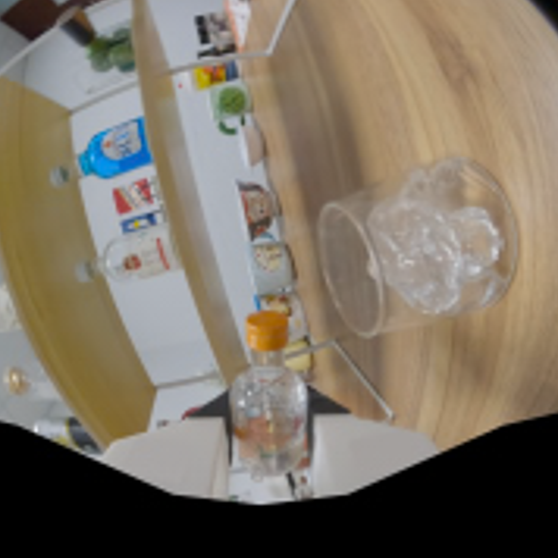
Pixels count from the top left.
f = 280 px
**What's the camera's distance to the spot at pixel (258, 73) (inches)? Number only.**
15.7

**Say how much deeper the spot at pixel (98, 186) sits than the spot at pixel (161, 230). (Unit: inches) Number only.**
58.5

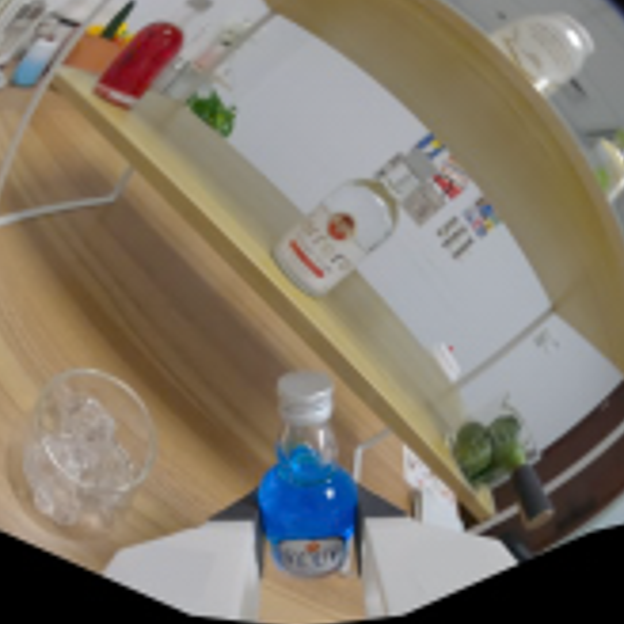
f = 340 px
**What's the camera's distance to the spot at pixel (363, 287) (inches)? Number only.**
12.3

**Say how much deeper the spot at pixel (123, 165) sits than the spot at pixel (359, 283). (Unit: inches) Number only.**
5.4

